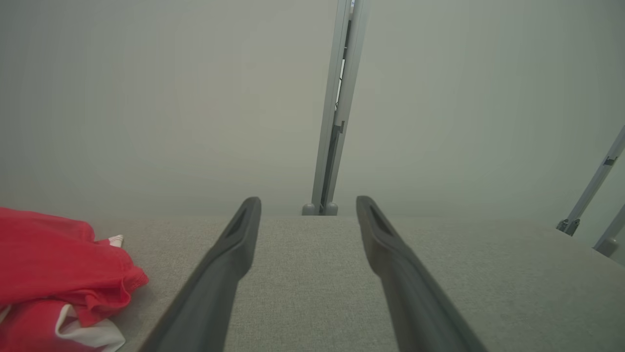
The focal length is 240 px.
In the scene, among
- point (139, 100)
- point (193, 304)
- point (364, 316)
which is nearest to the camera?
point (193, 304)

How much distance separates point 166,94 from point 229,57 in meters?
0.176

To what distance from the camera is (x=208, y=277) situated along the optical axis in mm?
68

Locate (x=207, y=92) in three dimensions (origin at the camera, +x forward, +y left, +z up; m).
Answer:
(0.579, 0.254, 0.232)

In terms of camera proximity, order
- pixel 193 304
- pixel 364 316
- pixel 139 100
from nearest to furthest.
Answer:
pixel 193 304 < pixel 364 316 < pixel 139 100

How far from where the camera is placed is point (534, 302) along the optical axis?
0.999ft

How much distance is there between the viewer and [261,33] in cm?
54.0

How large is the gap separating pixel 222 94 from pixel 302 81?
20.1 cm

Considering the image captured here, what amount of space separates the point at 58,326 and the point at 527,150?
110.3 cm

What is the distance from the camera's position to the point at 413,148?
28.44 inches

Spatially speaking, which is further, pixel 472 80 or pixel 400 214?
pixel 400 214

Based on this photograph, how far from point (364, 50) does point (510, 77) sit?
43.9cm

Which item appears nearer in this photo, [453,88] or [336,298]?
[336,298]

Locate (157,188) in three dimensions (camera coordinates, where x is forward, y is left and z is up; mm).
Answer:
(671, 437, -3)

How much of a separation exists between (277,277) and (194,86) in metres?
0.505

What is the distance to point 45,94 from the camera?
1.735 ft

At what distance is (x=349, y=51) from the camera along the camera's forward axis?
0.590m

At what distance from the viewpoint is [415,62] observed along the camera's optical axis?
0.615 m

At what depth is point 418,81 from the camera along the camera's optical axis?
0.636 metres

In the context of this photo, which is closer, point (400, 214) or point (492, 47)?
point (492, 47)

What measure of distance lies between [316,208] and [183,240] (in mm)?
468

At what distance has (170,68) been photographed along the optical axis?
54.6 cm

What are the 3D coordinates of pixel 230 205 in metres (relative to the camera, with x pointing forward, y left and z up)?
(0.722, 0.246, -0.054)
